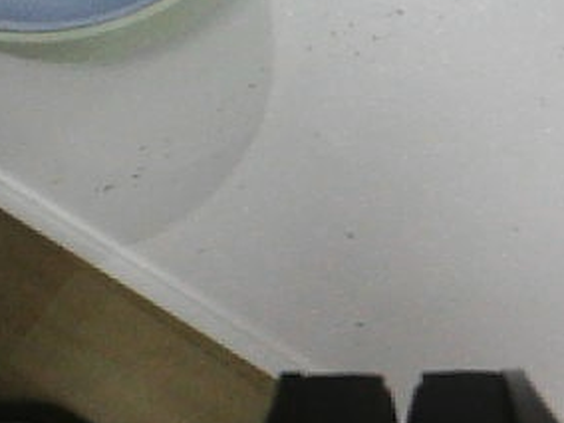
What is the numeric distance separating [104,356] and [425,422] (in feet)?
3.204

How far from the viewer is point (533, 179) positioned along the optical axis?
0.316m

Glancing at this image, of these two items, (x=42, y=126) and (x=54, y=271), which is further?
(x=54, y=271)

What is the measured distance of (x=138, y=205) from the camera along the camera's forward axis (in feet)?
1.066

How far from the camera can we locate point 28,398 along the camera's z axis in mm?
1054

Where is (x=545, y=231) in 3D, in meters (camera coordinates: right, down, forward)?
(0.085, 0.007, 0.311)

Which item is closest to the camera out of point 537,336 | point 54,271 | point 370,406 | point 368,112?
point 370,406

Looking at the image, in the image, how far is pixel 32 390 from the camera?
3.463ft

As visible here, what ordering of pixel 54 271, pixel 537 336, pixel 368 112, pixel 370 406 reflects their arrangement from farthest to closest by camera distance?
pixel 54 271 → pixel 368 112 → pixel 537 336 → pixel 370 406

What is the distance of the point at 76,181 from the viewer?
1.077 feet

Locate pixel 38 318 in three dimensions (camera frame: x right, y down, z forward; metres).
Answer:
(-0.254, 0.112, 1.072)

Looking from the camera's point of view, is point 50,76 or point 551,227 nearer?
point 551,227

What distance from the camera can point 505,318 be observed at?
0.306 metres

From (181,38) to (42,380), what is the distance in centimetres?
78.5

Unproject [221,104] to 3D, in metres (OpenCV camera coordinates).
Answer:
(-0.020, -0.036, 0.331)

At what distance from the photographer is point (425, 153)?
321 millimetres

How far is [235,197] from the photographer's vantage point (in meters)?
0.323

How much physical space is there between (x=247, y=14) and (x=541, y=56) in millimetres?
102

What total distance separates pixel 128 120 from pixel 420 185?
0.327 feet

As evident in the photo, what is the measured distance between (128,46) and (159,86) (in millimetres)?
19

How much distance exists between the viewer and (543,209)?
313mm

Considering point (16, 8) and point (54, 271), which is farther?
point (54, 271)

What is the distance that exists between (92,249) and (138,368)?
0.730 m
